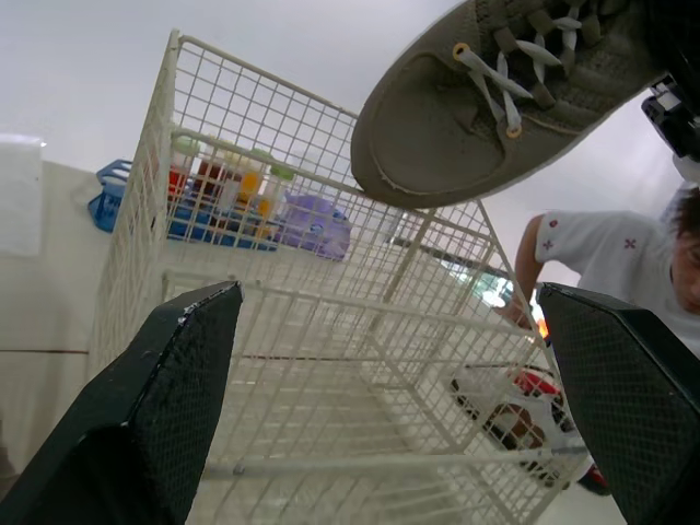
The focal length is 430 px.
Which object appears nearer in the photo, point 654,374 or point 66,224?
point 654,374

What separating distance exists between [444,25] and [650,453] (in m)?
0.174

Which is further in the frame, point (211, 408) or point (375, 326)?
point (375, 326)

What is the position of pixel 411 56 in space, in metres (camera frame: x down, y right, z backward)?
(-0.089, 0.026, -0.189)

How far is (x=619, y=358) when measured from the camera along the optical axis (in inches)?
2.82

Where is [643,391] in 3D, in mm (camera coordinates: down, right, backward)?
(20, 45, -66)

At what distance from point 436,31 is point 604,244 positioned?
94.7 cm

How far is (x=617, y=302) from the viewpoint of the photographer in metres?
0.080

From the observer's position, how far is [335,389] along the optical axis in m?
0.381

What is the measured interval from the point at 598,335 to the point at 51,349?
33.6 cm

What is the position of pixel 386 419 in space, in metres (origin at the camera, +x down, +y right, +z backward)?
(0.139, 0.030, -0.375)

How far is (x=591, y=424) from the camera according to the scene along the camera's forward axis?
0.082m

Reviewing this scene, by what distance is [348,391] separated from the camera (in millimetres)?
388

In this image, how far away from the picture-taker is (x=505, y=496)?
1.016ft

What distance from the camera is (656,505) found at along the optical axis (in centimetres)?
6.3

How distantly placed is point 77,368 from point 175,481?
0.912ft

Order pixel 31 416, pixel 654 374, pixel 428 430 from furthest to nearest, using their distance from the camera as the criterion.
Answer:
pixel 428 430 > pixel 31 416 > pixel 654 374

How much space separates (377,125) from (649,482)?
0.173 m

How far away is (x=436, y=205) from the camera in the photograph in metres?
0.218

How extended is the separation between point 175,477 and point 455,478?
0.302 meters

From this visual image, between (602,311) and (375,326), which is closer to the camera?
(602,311)

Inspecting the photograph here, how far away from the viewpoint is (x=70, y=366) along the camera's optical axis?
11.38 inches

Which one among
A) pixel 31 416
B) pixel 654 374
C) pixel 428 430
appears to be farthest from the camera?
pixel 428 430
